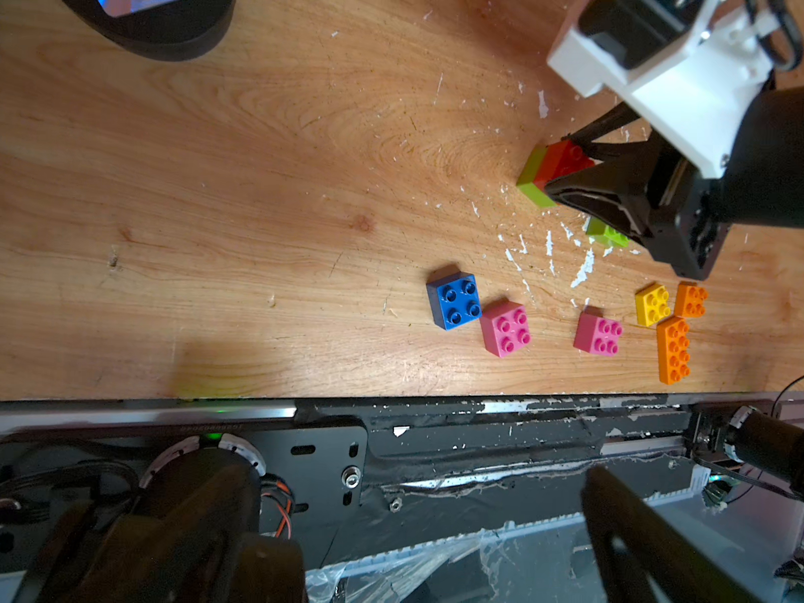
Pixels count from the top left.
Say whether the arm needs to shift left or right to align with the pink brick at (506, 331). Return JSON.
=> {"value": "right"}
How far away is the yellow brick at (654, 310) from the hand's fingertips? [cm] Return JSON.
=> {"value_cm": 34.9}
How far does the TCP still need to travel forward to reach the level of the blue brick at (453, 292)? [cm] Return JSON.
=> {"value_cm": 15.2}
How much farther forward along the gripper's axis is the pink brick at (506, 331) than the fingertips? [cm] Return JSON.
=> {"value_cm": 15.7}
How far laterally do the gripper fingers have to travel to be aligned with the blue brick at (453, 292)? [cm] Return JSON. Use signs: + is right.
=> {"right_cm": 2.9}
